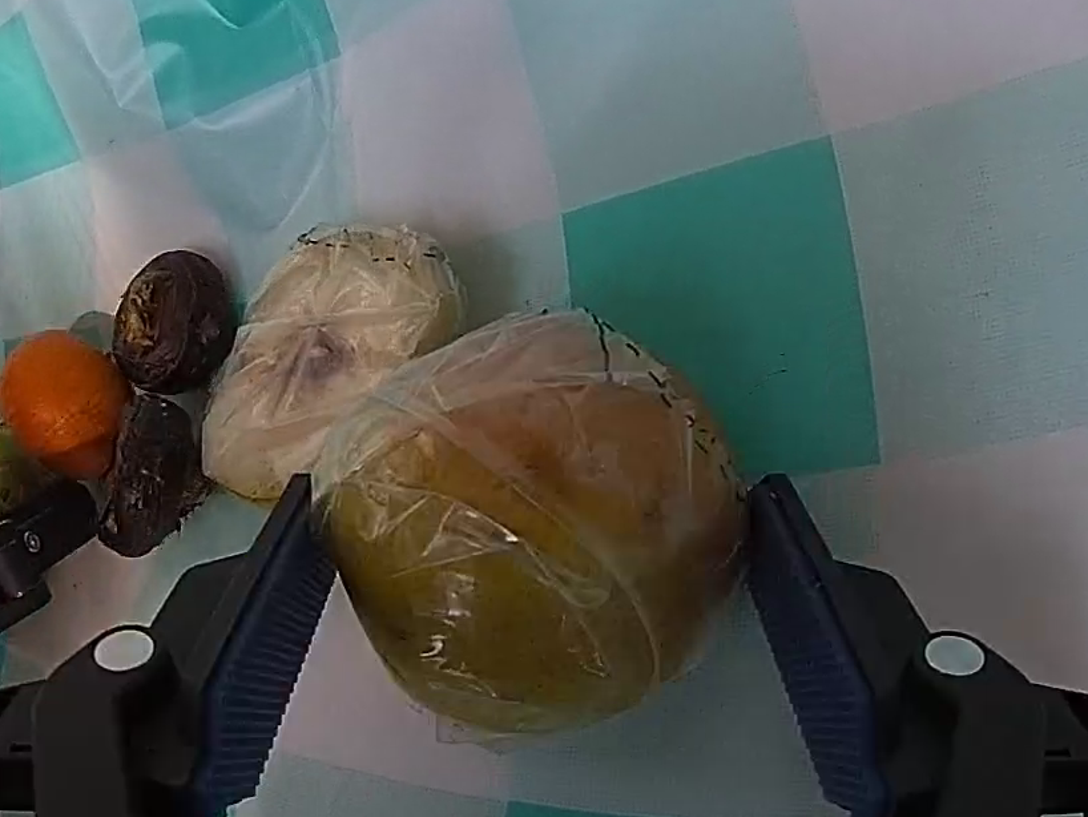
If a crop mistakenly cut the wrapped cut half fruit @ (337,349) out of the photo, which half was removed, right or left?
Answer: Left
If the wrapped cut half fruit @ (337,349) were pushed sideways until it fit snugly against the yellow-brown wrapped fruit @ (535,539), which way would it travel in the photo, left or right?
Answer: Right
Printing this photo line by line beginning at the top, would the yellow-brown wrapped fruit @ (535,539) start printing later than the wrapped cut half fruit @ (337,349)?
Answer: Yes
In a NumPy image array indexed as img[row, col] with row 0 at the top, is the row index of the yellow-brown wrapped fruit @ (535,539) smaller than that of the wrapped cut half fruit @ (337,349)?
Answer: No
